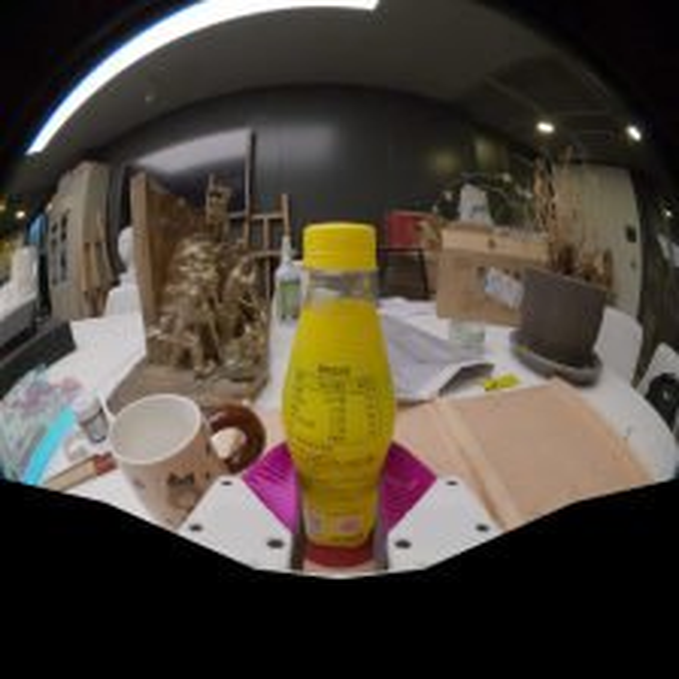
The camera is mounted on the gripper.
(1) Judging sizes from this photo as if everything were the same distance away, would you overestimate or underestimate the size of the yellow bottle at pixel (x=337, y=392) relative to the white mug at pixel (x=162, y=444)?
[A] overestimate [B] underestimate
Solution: A
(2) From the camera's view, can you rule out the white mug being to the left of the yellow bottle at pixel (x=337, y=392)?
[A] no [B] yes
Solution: A
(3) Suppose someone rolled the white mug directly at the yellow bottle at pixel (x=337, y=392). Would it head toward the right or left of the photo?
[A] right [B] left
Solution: A
